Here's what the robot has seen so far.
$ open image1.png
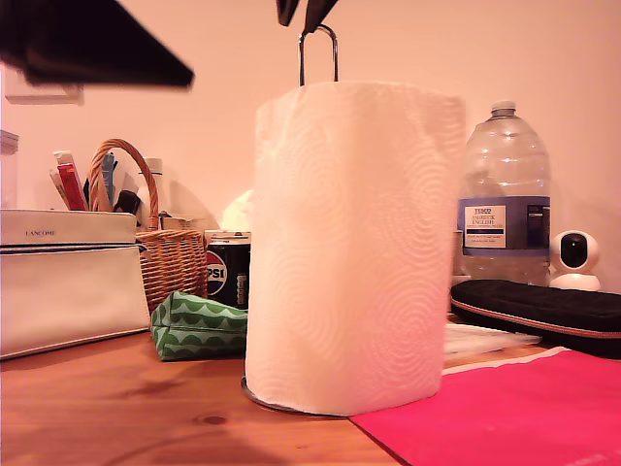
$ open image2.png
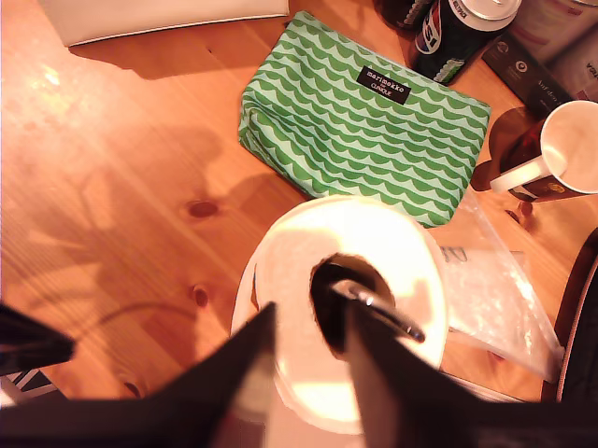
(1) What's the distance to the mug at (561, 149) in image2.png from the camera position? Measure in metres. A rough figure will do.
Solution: 0.43 metres
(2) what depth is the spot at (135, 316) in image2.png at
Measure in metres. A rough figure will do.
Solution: 0.39 metres
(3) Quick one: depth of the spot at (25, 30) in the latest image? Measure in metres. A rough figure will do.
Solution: 0.42 metres
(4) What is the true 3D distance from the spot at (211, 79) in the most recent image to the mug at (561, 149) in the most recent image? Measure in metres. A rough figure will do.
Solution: 0.36 metres
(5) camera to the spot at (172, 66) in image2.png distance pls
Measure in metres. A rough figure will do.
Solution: 0.42 metres
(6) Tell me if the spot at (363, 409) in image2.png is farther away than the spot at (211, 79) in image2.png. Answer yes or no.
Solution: No
